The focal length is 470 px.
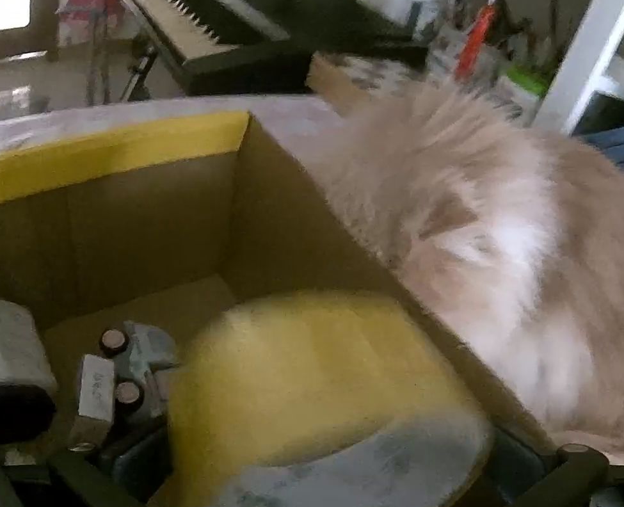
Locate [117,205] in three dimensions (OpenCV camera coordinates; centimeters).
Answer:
(-9.7, -2.6, 22.5)

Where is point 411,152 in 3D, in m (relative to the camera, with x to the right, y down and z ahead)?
(0.059, -0.062, 0.281)

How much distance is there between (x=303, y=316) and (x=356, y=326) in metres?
0.01

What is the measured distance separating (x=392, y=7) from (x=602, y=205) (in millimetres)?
624

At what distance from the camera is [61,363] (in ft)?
0.77

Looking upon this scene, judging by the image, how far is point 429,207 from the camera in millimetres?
250

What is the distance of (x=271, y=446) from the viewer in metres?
0.08

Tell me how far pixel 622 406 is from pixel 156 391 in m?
0.27

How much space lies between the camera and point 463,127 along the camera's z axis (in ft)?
0.96

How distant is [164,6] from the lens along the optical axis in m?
0.73

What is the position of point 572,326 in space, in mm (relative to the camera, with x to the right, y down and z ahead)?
(165, 43, 270)

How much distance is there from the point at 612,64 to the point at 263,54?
0.41 meters

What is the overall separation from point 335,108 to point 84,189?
0.38 m

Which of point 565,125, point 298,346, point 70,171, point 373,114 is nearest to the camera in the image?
point 298,346

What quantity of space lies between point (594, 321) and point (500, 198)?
0.10 m

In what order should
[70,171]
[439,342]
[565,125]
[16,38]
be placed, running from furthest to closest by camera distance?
[16,38]
[565,125]
[70,171]
[439,342]

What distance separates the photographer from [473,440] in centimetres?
10.4

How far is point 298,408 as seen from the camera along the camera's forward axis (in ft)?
0.28

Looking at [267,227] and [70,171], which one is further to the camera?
[267,227]

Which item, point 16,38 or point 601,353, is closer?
point 601,353

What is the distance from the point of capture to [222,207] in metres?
0.27

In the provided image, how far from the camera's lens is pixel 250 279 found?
272 millimetres

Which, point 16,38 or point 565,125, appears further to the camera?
point 16,38
